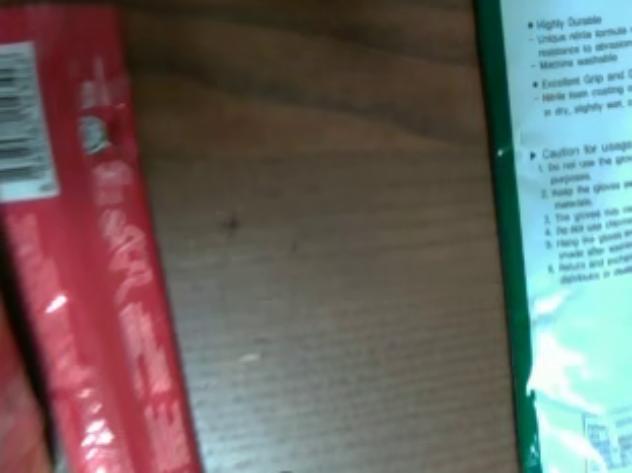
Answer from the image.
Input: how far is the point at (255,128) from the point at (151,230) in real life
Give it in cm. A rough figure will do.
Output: roughly 3 centimeters
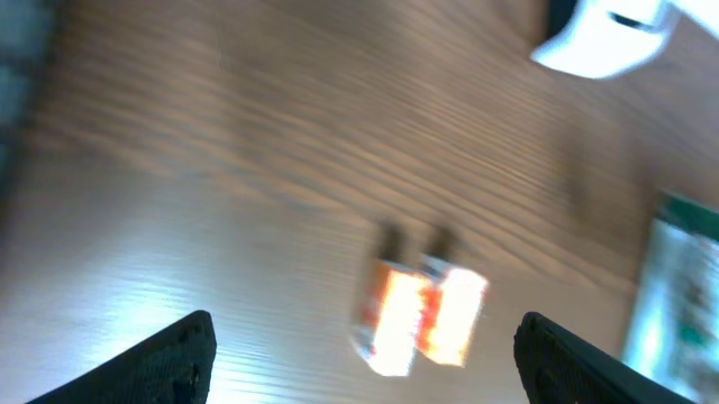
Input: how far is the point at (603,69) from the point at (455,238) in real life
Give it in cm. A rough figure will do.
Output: roughly 23 centimeters
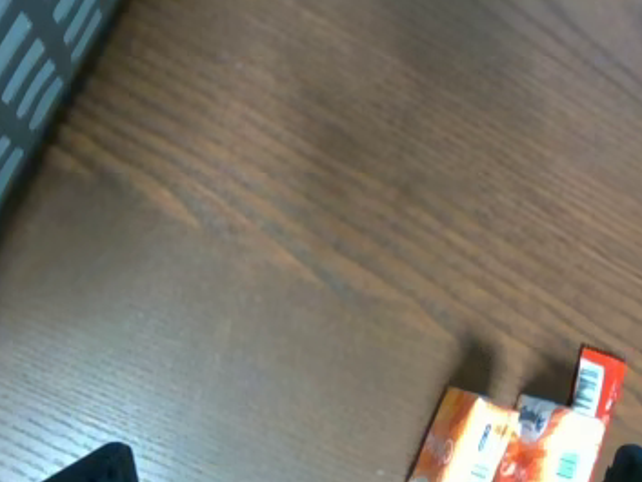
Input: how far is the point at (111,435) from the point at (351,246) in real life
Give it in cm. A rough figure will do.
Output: roughly 16 centimeters
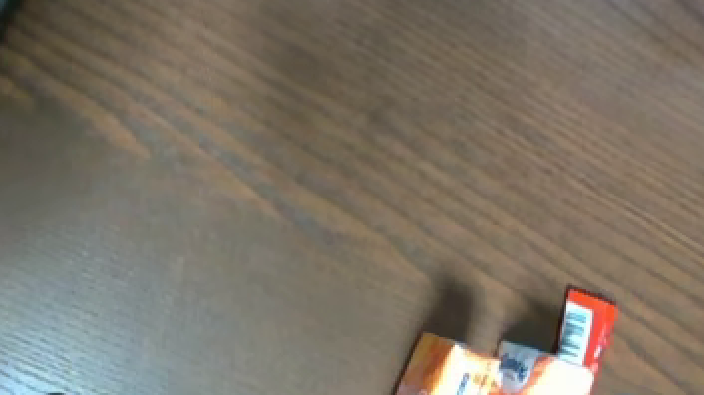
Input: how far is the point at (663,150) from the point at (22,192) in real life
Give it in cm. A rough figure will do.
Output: roughly 35 centimeters
